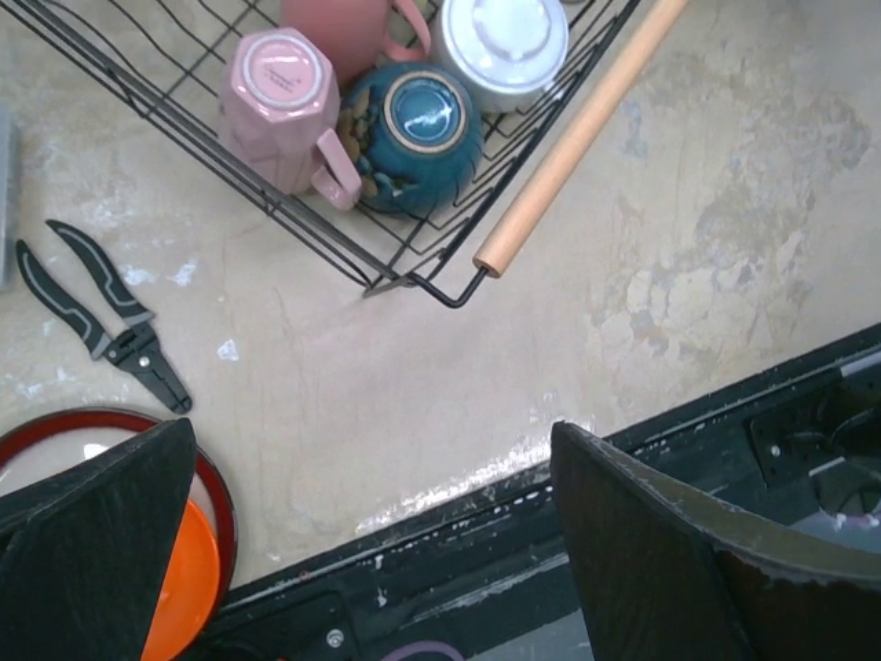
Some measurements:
(1) To slide the white cup until it touches the pink mug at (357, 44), which way, right or left, must the white cup be pushed as seen in the image? Answer in JSON.
Solution: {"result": "left"}
(2) If the arm on the image's left takes whichever of the two is further left, which does it take, the pink mug or the white cup? Answer in JSON.
Solution: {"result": "the pink mug"}
(3) In a left-right mirrored copy of this photo, which side shows the orange plate at (187, 598), left or right? Answer in JSON.
Solution: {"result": "right"}
